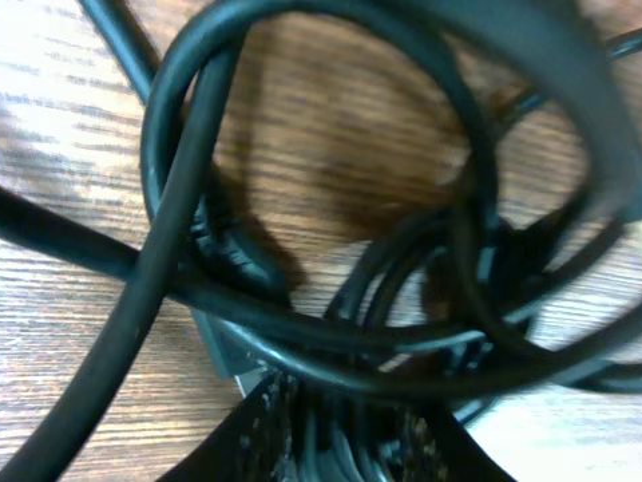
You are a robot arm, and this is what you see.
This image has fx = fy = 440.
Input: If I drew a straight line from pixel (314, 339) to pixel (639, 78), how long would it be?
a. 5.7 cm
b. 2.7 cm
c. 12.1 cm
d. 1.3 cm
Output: c
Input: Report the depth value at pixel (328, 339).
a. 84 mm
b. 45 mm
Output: a
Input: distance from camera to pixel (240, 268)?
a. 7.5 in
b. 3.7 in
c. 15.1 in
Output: b
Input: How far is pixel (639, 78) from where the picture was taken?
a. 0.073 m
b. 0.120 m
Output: b
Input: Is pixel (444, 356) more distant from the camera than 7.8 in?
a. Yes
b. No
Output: b
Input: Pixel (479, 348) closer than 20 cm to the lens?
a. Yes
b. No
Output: a
